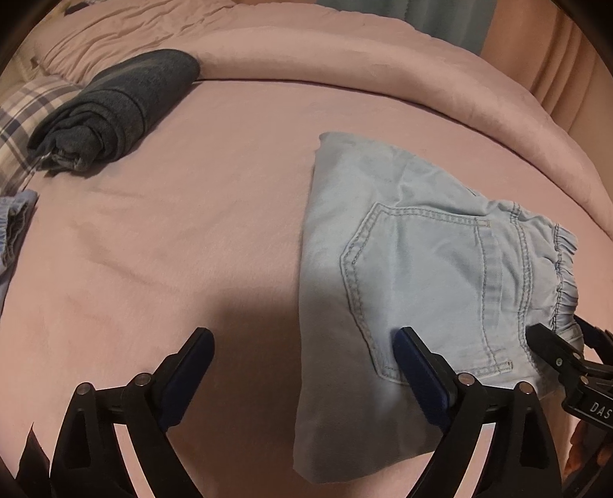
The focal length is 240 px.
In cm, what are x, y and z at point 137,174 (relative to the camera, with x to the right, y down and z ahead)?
(-16.0, -7.3, 18.0)

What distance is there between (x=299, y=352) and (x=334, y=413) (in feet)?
0.137

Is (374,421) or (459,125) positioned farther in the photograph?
(459,125)

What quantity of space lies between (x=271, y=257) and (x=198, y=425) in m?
0.105

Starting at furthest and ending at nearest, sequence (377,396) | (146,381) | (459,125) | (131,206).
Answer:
(459,125) → (131,206) → (377,396) → (146,381)

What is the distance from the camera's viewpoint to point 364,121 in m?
0.245

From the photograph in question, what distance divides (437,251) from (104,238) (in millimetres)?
239

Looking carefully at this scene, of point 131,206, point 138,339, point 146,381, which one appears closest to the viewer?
point 146,381

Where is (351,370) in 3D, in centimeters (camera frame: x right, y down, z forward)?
(1.8, 4.9, 8.7)

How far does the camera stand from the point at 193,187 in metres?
0.172

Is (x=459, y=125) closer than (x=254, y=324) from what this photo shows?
No

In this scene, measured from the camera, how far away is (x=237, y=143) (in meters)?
0.205

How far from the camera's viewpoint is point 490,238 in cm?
13.2

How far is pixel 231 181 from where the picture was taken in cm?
17.7

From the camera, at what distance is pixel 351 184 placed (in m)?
0.136

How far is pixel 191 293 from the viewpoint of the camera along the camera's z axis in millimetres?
127

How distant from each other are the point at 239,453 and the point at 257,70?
0.418m

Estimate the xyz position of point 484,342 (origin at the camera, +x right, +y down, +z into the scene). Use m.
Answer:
(0.106, 0.054, 0.107)

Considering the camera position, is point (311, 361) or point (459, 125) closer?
point (311, 361)

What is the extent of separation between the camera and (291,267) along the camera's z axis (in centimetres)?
14.2

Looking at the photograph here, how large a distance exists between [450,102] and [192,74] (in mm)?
384

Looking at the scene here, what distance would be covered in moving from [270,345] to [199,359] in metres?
0.039

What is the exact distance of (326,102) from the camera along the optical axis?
265 mm
